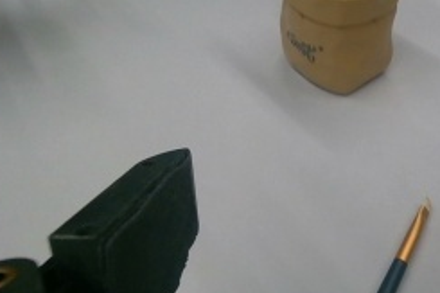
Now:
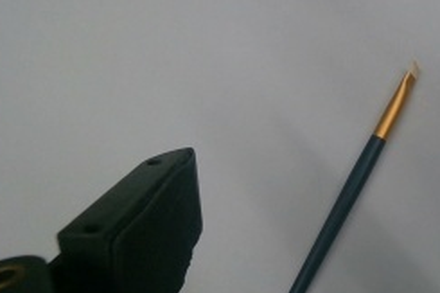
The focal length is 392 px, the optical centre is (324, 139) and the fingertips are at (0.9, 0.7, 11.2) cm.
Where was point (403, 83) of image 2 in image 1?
[419, 214]
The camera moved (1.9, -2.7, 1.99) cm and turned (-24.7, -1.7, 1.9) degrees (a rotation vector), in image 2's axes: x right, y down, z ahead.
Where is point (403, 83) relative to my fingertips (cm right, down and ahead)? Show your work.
In image 1: (419, 214)
Lens distortion: small
Without the rotation = (419, 214) rotated by (24.7, 1.7, -1.9) degrees = (433, 39)
Shift in y = 39 - 83 = -44 px
Pixels from centre = 39 - 139 = -100 px
Depth = (focal length * move down - pixels from centre * move ahead) / shift = (392 * (-2.7) - (-100) * 1.99) / (-44) = (-1058.4 - (-199)) / (-44) = -859.4 / (-44) = 19.5 cm
Right of the camera = (x - centre x) * depth / focal length = (403 - 324) * 19.5 / 392 = 3.9 cm
Down from the camera = (y - centre y) * depth / focal length = (83 - 139) * 19.5 / 392 = -2.8 cm
Offset = (right, down, depth) - fingertips = (3.9, -2.8, 19.5) - (0.9, 0.7, 11.2) = (3.0, -3.5, 8.3) cm
Between the fingers? no
